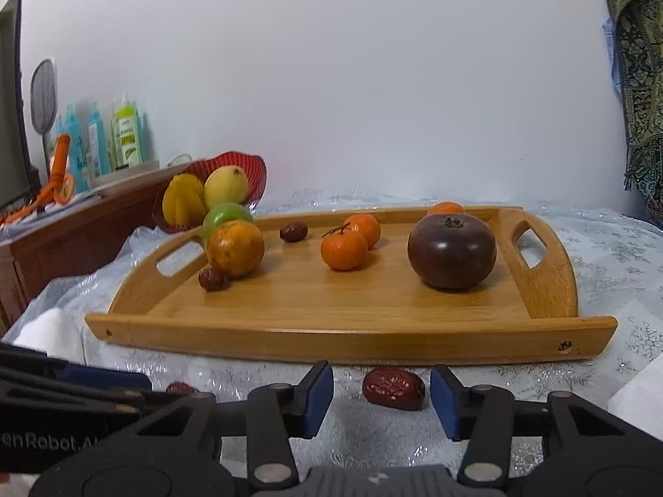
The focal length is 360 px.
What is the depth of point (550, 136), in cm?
60.7
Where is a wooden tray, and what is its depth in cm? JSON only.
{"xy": [301, 311], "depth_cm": 24.8}
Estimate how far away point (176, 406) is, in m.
0.079
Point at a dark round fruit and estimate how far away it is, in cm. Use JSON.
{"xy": [452, 250], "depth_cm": 23.7}
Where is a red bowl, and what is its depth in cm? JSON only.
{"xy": [256, 167], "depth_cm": 59.4}
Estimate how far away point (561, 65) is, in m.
0.540
